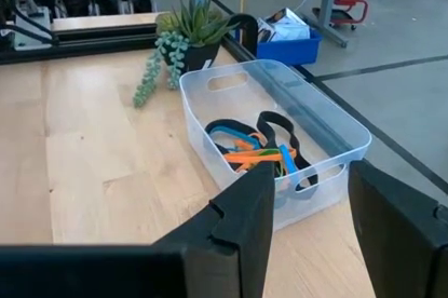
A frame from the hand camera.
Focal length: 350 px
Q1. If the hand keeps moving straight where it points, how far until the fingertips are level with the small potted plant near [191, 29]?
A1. Looks like 16.8 in.

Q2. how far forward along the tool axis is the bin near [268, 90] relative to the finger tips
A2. Around 15.4 in forward.

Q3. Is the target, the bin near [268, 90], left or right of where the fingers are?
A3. Left, I think.

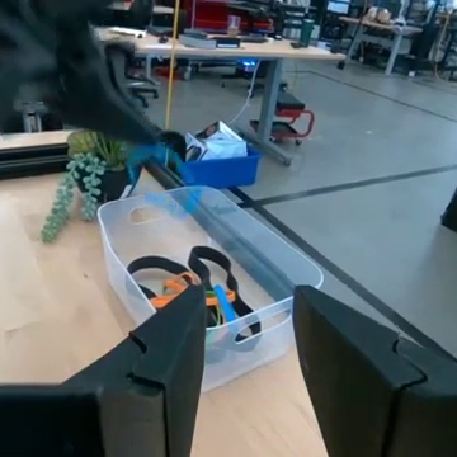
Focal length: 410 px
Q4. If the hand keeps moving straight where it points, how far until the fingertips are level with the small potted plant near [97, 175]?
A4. Looks like 16.2 in.

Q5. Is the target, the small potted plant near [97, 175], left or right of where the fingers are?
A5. Left, I think.

